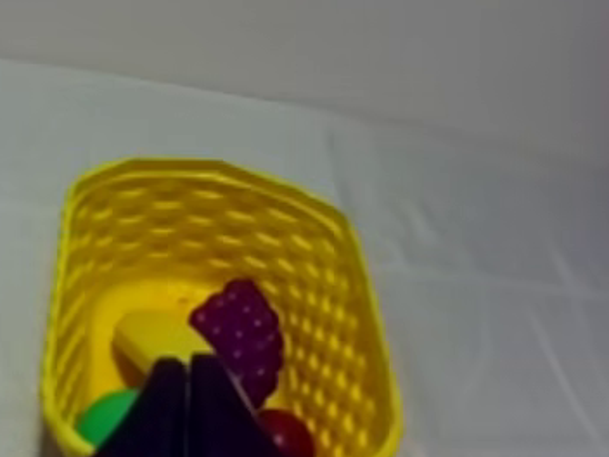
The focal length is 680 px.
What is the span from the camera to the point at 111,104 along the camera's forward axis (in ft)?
1.931

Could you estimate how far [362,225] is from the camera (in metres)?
0.583

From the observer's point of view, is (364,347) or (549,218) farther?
(549,218)

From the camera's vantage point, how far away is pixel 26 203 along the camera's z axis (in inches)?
18.73

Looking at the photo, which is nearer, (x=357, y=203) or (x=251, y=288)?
(x=251, y=288)

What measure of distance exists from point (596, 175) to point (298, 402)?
0.567 metres

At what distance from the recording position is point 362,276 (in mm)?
393

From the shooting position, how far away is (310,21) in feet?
2.068

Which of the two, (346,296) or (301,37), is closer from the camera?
(346,296)

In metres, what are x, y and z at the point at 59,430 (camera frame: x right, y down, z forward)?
(-0.099, 0.084, 0.256)

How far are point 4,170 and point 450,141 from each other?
470 millimetres

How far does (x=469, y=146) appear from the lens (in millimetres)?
741

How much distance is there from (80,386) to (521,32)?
563mm

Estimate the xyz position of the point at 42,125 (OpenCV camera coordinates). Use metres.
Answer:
(-0.224, -0.089, 0.543)

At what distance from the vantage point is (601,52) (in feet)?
2.315

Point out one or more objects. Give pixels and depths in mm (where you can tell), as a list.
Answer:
- green pear (106, 412)
- banana (144, 340)
- basket (220, 227): 446 mm
- small red fruit (293, 440)

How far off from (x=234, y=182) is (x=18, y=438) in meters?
0.205

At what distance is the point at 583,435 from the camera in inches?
19.35
